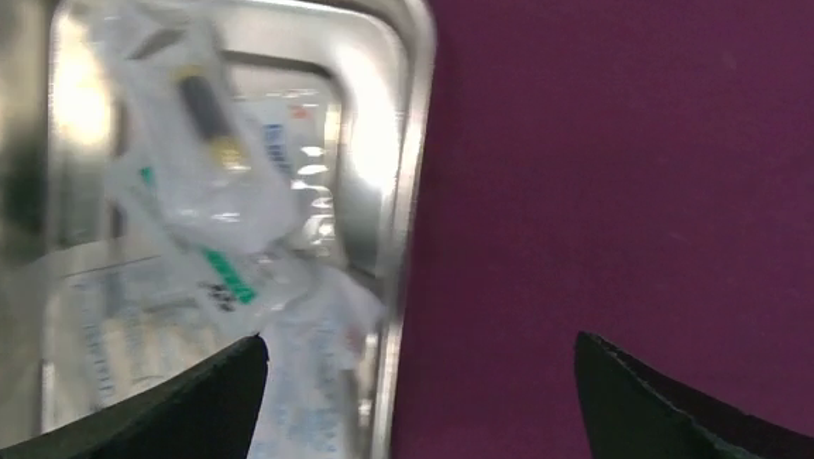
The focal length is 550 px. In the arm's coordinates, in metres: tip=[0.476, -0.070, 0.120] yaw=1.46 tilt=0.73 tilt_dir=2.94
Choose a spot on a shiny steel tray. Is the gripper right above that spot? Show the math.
Shiny steel tray: at (412, 92)
Where the gripper would land: (414, 278)
Error right in the picture ≈ -0.001 m
Error up in the picture ≈ 0.074 m
Picture right, in the arm's axes = (cos(yaw), sin(yaw)) = (cos(1.46), sin(1.46)) = (0.111, 0.994)
Picture up, in the arm's axes = (-sin(yaw), cos(yaw)) = (-0.994, 0.111)
Move = error right × picture right + error up × picture up = -0.001 × (0.111, 0.994) + 0.074 × (-0.994, 0.111) = (-0.074, 0.007) m
New position = tip + move = (0.476, -0.070) + (-0.074, 0.007) = (0.402, -0.063) m
Distance to move = √((-0.074)² + 0.007²) = 0.074 m
Lined up (within 0.02 m)? 0.074 ≥ 0.02, so no
